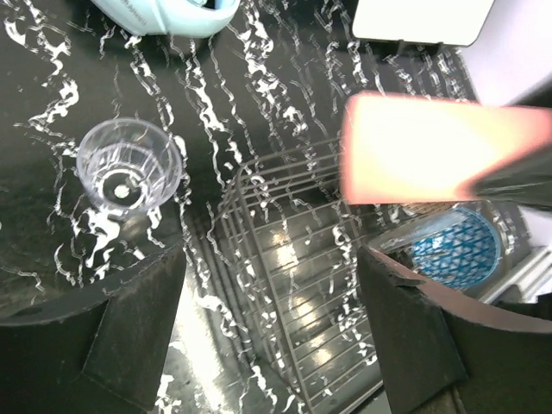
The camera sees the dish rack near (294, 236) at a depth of 18.2 in.
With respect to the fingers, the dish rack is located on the right.
